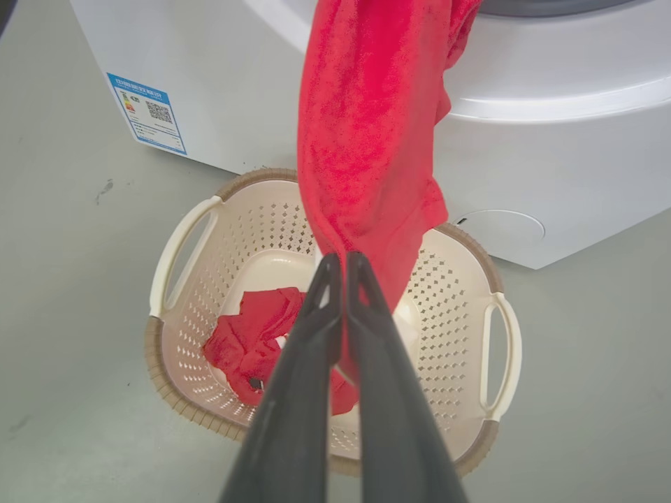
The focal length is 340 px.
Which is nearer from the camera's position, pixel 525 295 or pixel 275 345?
pixel 275 345

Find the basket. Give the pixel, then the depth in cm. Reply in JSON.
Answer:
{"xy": [255, 179], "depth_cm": 34.4}

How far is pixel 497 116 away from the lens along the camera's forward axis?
0.292 metres

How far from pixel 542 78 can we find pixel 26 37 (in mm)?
692

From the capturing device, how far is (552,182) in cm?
33.7

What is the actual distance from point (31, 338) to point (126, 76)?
1.002 feet

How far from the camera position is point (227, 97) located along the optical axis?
13.89 inches

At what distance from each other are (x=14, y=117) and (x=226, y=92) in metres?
0.338

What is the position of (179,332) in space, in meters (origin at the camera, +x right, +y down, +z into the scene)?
(-0.136, 0.071, 0.311)

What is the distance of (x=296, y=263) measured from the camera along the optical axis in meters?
0.467

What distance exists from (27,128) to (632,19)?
65.8 cm

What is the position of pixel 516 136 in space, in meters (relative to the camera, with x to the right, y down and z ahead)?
(0.164, -0.104, 0.299)

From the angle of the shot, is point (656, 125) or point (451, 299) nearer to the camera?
point (656, 125)

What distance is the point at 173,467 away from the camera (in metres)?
0.371

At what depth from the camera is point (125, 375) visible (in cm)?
39.3

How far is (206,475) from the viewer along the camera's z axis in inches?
14.70

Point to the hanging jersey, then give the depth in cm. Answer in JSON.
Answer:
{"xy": [368, 140], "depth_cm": 13.2}

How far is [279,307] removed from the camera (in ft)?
1.373

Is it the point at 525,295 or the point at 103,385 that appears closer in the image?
the point at 103,385
